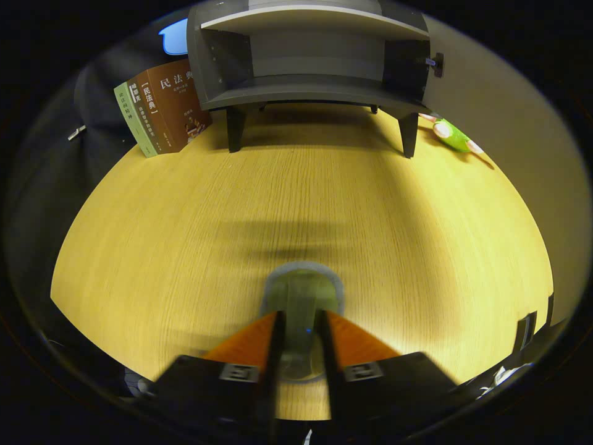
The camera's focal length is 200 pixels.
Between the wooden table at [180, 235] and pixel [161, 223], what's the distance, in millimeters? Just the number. 50
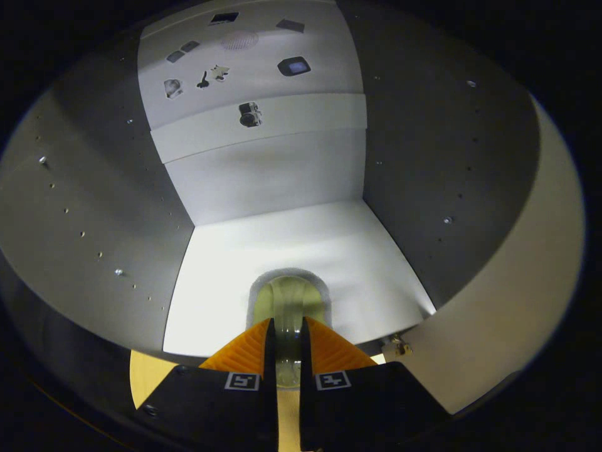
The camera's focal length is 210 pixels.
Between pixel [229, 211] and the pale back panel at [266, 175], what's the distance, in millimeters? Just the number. 108
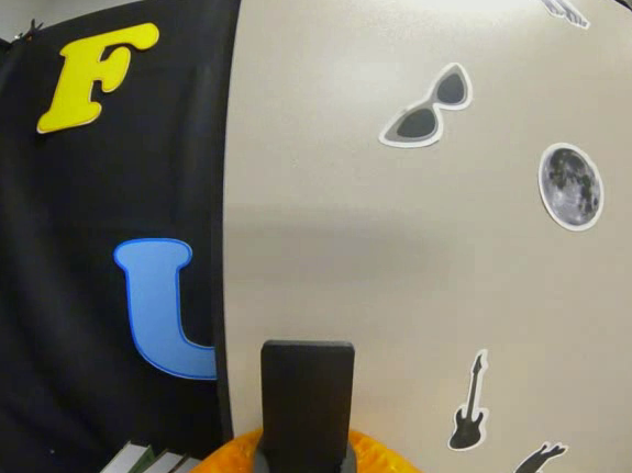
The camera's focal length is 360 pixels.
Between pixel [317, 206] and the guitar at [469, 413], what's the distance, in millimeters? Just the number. 130
